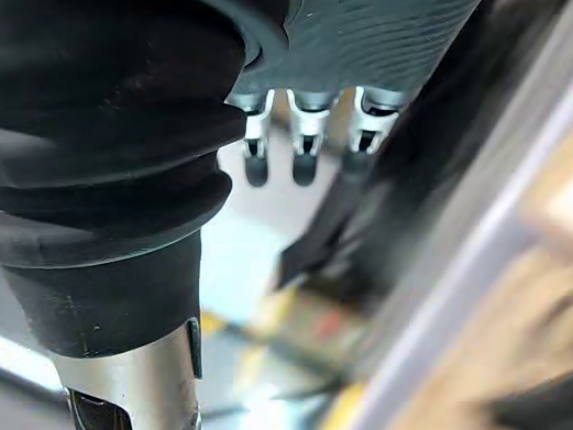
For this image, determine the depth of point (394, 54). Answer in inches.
3.3 inches

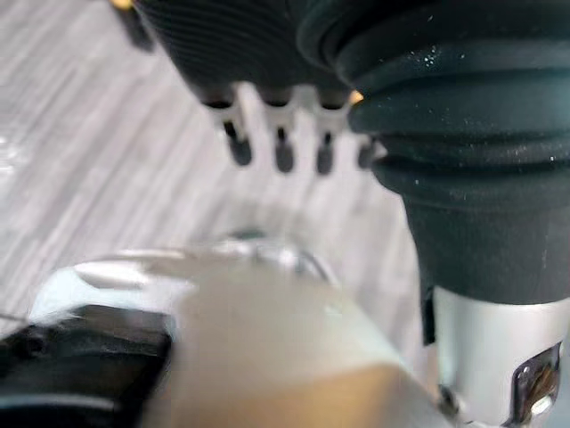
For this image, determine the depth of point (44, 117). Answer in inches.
22.2 inches

